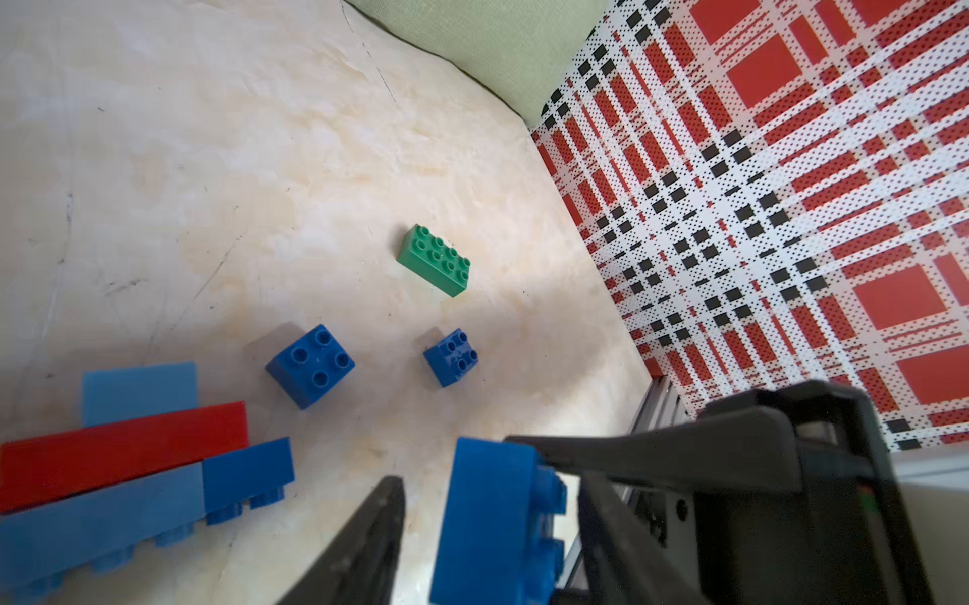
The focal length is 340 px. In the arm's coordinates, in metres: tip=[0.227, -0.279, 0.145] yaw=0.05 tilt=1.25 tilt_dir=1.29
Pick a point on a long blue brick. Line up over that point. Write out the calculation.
Long blue brick: pixel (493, 523)
Going straight down, the gripper lands at: (304, 530)
Gap right in the picture ~ -0.012 m, after correcting for the viewing angle (in raw pixels, the point is right of the landing spot)
Gap up in the picture ~ -0.009 m, after correcting for the viewing angle (in raw pixels, the point is above the landing spot)
Picture right, in the arm's axes = (cos(yaw), sin(yaw)) = (cos(0.05), sin(0.05)) = (0.999, 0.050)
Picture up, in the arm's axes = (-sin(yaw), cos(yaw)) = (-0.050, 0.999)
Move = gap right * picture right + gap up * picture up = -0.012 * (0.999, 0.050) + (-0.009) * (-0.050, 0.999) = (-0.012, -0.010) m
New position = tip + move = (0.227, -0.279) + (-0.012, -0.010) = (0.215, -0.289) m
Length of the move = sqrt((-0.012)**2 + (-0.010)**2) = 0.016 m
Lined up before moving (within 0.02 m)? 0.016 < 0.02, so yes
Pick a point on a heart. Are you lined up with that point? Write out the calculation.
Heart: pixel (120, 460)
Going straight down, the gripper lands at: (304, 530)
Gap right in the picture ~ -0.079 m
Gap up in the picture ~ 0.013 m
Picture right, in the arm's axes = (cos(yaw), sin(yaw)) = (cos(0.05), sin(0.05)) = (0.999, 0.050)
Picture up, in the arm's axes = (-sin(yaw), cos(yaw)) = (-0.050, 0.999)
Move = gap right * picture right + gap up * picture up = -0.079 * (0.999, 0.050) + 0.013 * (-0.050, 0.999) = (-0.080, 0.009) m
New position = tip + move = (0.227, -0.279) + (-0.080, 0.009) = (0.147, -0.270) m
Length of the move = sqrt((-0.080)**2 + 0.009**2) = 0.081 m
Lined up (within 0.02 m)? 0.081 >= 0.02, so no
